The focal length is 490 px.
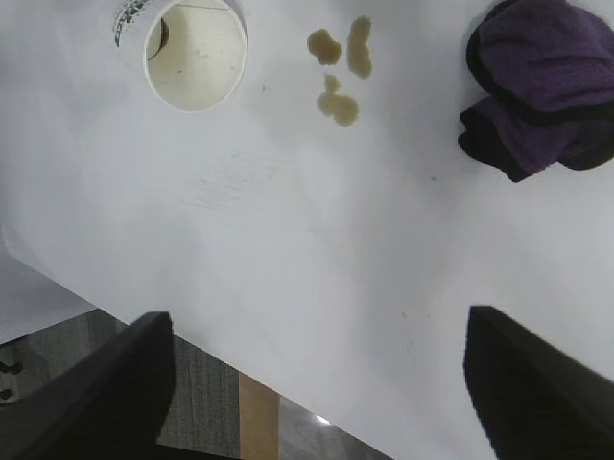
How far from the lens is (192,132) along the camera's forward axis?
452mm

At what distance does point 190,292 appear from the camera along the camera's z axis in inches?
19.58

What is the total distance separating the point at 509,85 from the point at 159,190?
13.94 inches

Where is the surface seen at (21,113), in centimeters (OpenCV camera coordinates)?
(-36.7, -13.5, 63.3)

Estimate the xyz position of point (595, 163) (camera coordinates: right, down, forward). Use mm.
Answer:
(137, -27, 238)

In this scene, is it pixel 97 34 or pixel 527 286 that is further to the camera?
pixel 97 34

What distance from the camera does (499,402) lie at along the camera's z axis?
104 mm

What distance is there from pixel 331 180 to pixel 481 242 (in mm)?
118

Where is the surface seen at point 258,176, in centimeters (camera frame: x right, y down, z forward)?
(-4.3, -3.6, 41.4)

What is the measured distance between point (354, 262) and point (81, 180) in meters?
0.37

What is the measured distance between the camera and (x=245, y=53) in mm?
395

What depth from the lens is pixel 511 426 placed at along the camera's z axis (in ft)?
0.32

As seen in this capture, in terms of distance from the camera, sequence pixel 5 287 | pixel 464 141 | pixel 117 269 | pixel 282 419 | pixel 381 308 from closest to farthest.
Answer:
pixel 464 141 < pixel 381 308 < pixel 282 419 < pixel 117 269 < pixel 5 287

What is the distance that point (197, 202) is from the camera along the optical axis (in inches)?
18.36

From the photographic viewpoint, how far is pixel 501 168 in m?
0.26

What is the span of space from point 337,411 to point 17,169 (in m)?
0.54

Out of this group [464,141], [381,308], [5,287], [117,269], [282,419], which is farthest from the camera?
[5,287]

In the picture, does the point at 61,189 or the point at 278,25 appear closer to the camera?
the point at 278,25

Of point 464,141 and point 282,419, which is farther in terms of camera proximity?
point 282,419

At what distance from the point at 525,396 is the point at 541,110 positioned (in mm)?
185

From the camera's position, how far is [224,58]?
1.347 feet

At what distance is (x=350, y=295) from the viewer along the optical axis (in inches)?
14.94

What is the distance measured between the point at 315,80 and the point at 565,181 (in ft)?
0.59
